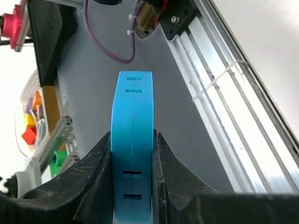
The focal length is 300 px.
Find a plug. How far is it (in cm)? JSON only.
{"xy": [132, 140], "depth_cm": 11.2}
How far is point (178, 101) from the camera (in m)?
0.465
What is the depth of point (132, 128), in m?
0.113
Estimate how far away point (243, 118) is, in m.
0.364
